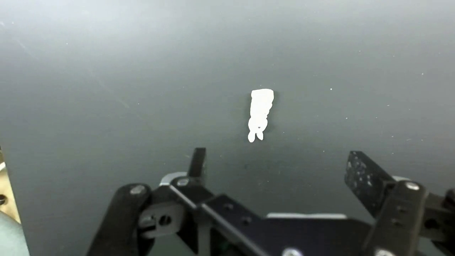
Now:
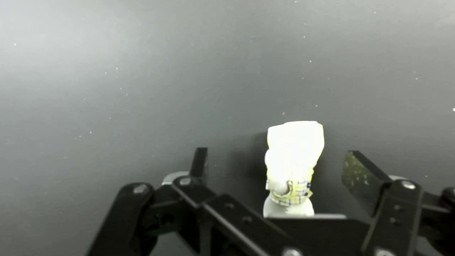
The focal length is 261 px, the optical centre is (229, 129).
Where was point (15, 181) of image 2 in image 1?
[151, 104]
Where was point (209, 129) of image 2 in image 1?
[229, 89]
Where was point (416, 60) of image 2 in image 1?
[316, 66]
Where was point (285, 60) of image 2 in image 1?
[262, 63]
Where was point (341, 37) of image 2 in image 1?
[285, 55]
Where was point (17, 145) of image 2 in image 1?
[153, 90]
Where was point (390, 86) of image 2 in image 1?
[304, 76]
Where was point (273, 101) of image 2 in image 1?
[256, 79]
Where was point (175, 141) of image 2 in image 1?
[215, 92]
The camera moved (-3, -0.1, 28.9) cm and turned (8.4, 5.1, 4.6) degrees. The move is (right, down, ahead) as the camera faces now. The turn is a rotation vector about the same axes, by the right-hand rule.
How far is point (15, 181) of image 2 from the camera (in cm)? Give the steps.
In image 1: (151, 104)
Lens distortion: small
Without the rotation = (151, 104) rotated by (-8.4, -5.1, -4.6) degrees = (125, 150)
Disparity in x = 125 - 15 = 110 px
Pixels from centre = 125 - 229 = -104 px
Depth = (focal length × move right - pixels from centre × move ahead) / disparity = (261 × (-3) - (-104) × 28.9) / 110 = (-783 - (-3005.6)) / 110 = 2222.6 / 110 = 20.2 cm
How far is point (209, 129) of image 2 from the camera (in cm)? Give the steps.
In image 1: (229, 89)
Lens distortion: small
Without the rotation = (229, 89) rotated by (-8.4, -5.1, -4.6) degrees = (204, 129)
Disparity in x = 204 - 209 = -5 px, too small to triangulate
Estimated depth ≈ 19.4 cm
